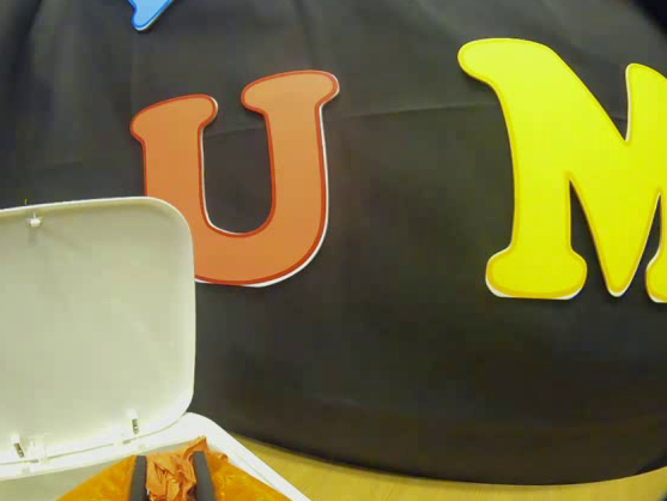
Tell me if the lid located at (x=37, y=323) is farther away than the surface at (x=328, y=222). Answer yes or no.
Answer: no
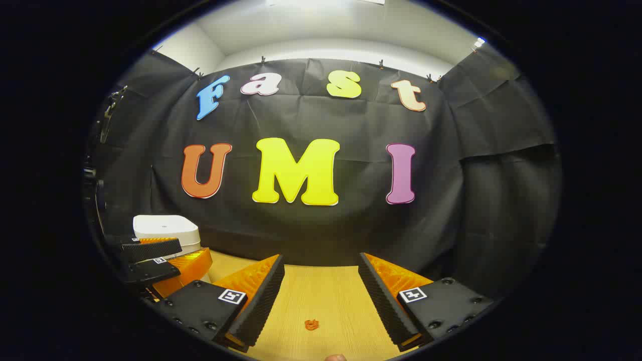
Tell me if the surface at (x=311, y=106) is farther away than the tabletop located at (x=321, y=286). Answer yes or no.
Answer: yes
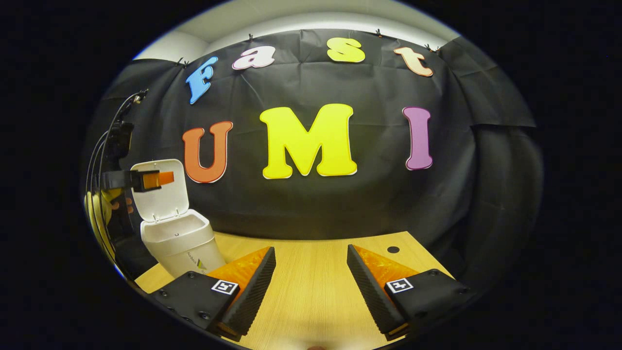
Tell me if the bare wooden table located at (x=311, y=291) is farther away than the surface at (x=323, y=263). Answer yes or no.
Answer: no
